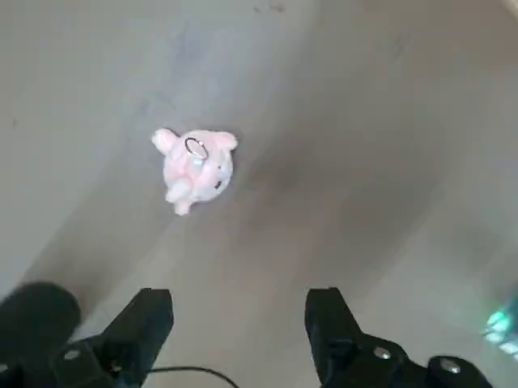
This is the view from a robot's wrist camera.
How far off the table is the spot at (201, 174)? 0.075 metres
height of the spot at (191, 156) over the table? 0.085 metres
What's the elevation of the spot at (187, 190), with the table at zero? 0.080 metres
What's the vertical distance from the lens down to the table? 0.393 metres
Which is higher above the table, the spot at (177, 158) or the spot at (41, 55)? The spot at (177, 158)
